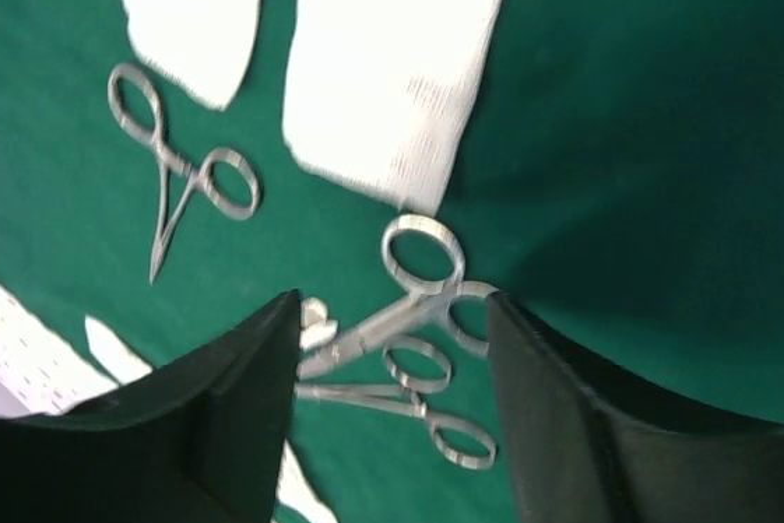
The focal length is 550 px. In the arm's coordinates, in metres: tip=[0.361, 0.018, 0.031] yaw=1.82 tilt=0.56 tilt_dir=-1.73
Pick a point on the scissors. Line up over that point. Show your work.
Scissors: at (199, 178)
Spot straight below the gripper: (429, 260)
Error right in the image ≈ -0.094 m
Error up in the image ≈ 0.001 m
Image right, in the arm's axes = (cos(yaw), sin(yaw)) = (cos(1.82), sin(1.82)) = (-0.247, 0.969)
Image up, in the arm's axes = (-sin(yaw), cos(yaw)) = (-0.969, -0.247)
Move = error right × image right + error up × image up = -0.094 × (-0.247, 0.969) + 0.001 × (-0.969, -0.247) = (0.022, -0.091) m
New position = tip + move = (0.361, 0.018) + (0.022, -0.091) = (0.383, -0.073) m
Distance to move = √(0.022² + (-0.091)²) = 0.094 m
Lined up to begin with (within 0.02 m)? 0.094 ≥ 0.02, so no
